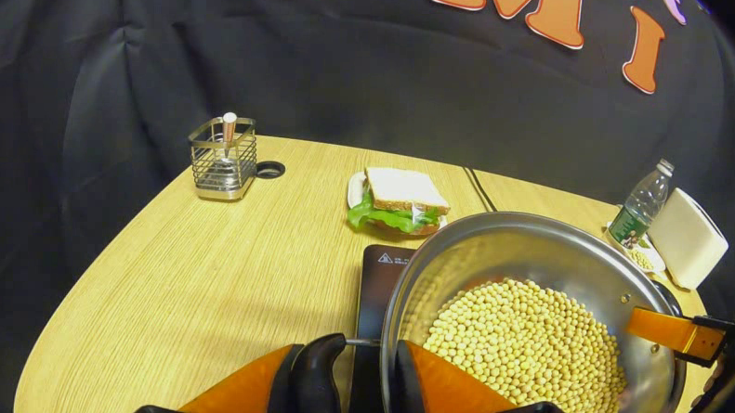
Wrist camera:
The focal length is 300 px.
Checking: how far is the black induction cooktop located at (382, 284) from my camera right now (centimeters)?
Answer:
I'd estimate 25 centimeters.
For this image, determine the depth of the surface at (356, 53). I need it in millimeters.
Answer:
It's about 526 millimeters away.
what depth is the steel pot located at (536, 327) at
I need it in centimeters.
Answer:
About 21 centimeters from the camera.
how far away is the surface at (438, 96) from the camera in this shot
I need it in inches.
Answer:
I'd say 23 inches.
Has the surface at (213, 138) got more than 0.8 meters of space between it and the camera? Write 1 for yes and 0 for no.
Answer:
0
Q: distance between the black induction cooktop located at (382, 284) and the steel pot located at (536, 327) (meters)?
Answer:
Just about 0.15 meters.
